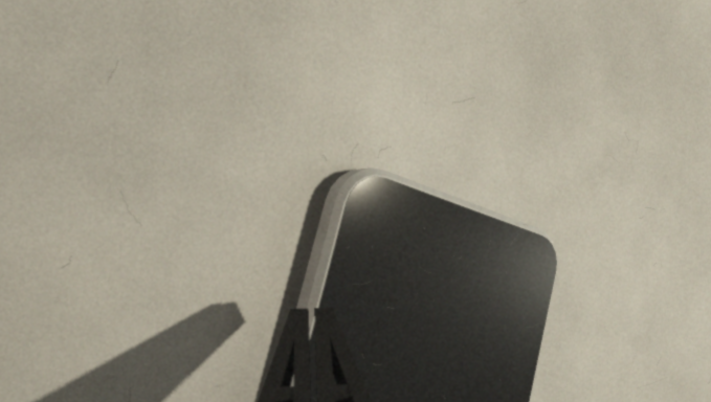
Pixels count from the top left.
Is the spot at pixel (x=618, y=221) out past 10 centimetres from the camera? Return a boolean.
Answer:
True
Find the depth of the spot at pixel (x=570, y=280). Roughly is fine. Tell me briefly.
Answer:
Maybe 17 centimetres.
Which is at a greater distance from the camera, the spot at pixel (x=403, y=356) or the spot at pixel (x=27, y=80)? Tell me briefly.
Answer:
My answer is the spot at pixel (x=403, y=356).
